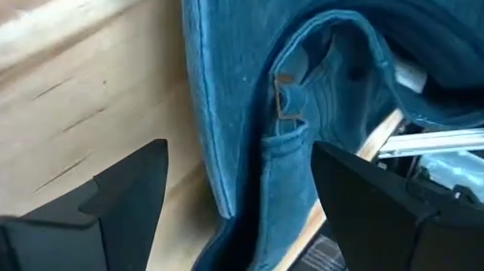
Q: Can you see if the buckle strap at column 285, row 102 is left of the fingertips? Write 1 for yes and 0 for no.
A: 0
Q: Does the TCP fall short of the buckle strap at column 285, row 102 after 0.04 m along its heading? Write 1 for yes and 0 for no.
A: 0
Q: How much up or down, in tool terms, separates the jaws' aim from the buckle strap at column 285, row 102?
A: 0.013 m up
